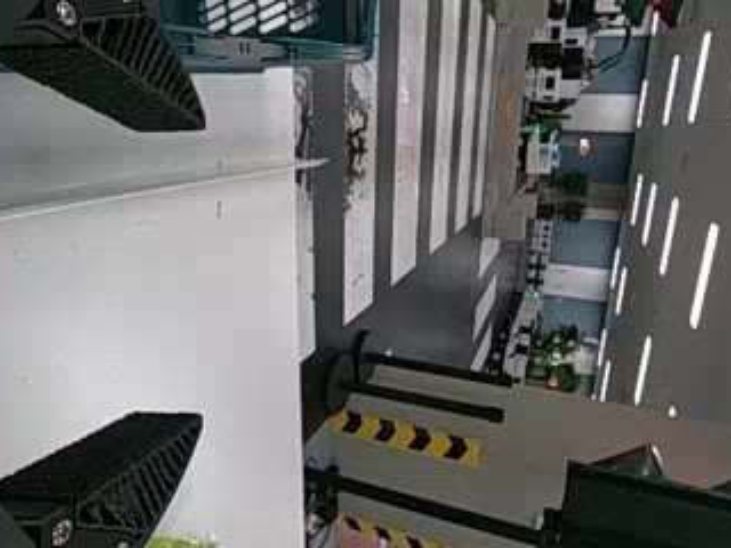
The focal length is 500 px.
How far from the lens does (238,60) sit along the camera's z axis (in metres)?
0.259

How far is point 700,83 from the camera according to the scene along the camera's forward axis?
6.978 metres

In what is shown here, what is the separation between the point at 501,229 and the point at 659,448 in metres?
4.423

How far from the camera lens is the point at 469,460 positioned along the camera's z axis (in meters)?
2.418

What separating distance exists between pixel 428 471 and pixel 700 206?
5.672 m

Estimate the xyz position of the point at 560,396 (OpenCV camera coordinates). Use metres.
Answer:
(1.190, 0.745, 2.959)

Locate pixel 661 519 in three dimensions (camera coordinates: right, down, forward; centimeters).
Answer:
(91.0, 75.7, 147.2)

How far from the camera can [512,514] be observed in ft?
7.921

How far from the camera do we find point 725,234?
16.497 feet

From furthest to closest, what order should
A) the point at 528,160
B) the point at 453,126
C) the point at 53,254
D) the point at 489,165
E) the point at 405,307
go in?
the point at 528,160, the point at 489,165, the point at 453,126, the point at 405,307, the point at 53,254

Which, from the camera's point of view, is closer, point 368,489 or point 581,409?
point 368,489

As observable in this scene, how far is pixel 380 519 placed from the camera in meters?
2.732

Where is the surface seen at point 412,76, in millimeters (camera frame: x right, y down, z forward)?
(306, -1282, 3187)

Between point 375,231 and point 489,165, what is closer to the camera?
point 375,231

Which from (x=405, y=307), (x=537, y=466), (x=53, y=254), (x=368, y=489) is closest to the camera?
(x=53, y=254)

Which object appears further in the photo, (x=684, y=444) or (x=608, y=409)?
(x=608, y=409)

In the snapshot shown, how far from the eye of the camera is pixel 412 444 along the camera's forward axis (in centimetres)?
252.2

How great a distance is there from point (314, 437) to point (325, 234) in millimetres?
1040

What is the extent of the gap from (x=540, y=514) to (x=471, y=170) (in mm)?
3816

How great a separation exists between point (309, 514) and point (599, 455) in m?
1.472

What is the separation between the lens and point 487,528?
1593 mm

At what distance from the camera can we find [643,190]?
424.29 inches

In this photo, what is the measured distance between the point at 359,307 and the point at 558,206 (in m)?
12.222
